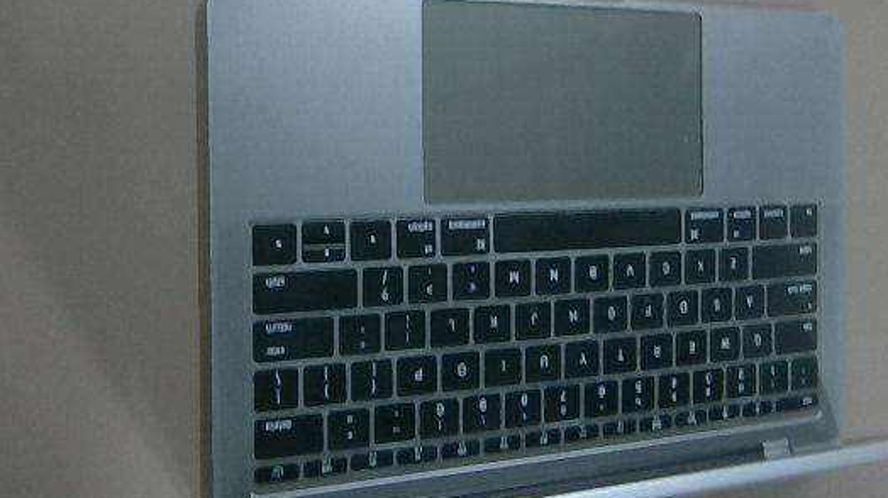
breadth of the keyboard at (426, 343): 11 centimeters
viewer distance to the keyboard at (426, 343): 33 centimeters
